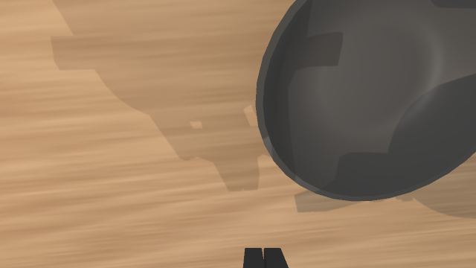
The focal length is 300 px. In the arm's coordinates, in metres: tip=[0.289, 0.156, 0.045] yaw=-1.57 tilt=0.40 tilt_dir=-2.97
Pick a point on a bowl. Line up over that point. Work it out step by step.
Bowl: at (370, 94)
Spot straight below the gripper: (252, 193)
Gap right in the picture ≈ 0.055 m
Gap up in the picture ≈ 0.061 m
Picture right, in the arm's axes = (cos(yaw), sin(yaw)) = (cos(-1.57), sin(-1.57)) = (0.001, -1.000)
Picture up, in the arm's axes = (-sin(yaw), cos(yaw)) = (1.000, 0.001)
Move = gap right × picture right + gap up × picture up = 0.055 × (0.001, -1.000) + 0.061 × (1.000, 0.001) = (0.061, -0.055) m
New position = tip + move = (0.289, 0.156) + (0.061, -0.055) = (0.350, 0.101) m
Length of the move = √(0.061² + (-0.055)²) = 0.082 m
Lined up already (within 0.02 m)? 0.082 ≥ 0.02, so no
